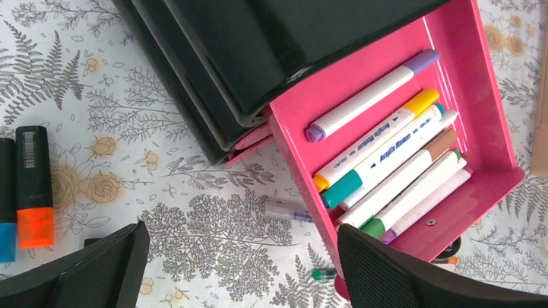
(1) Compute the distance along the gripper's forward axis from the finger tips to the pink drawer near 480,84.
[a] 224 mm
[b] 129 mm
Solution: [b]
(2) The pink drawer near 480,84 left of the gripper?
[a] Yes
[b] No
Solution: [b]
